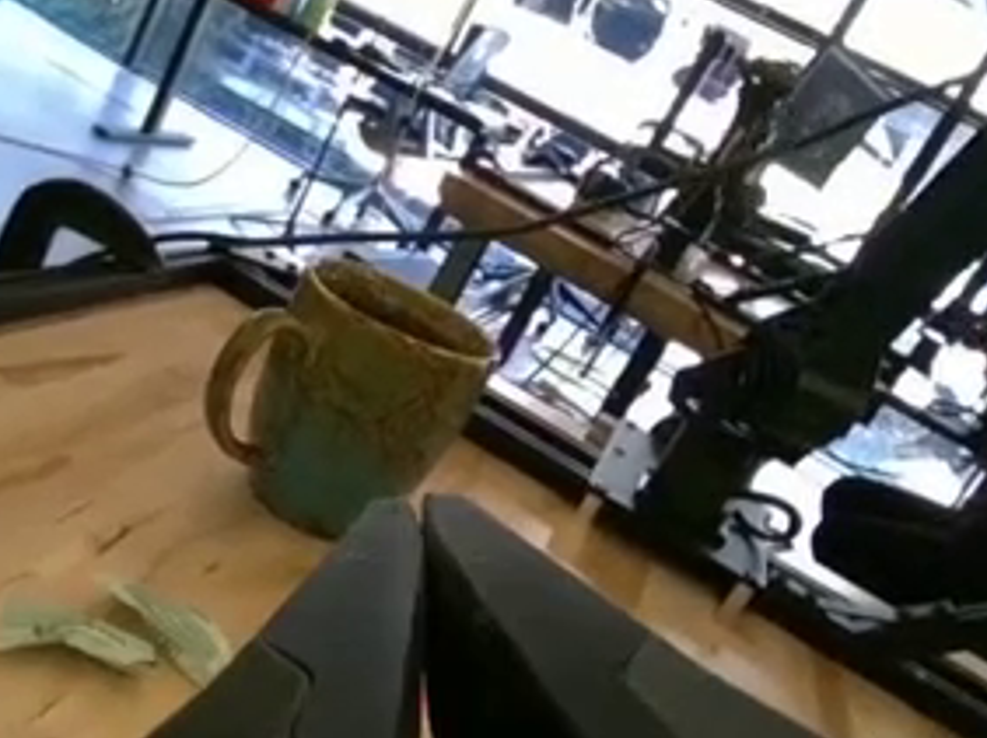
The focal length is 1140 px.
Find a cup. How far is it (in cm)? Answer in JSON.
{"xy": [376, 358], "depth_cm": 49.8}
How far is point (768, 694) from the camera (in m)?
0.621
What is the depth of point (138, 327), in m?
0.683
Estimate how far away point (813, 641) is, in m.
0.722
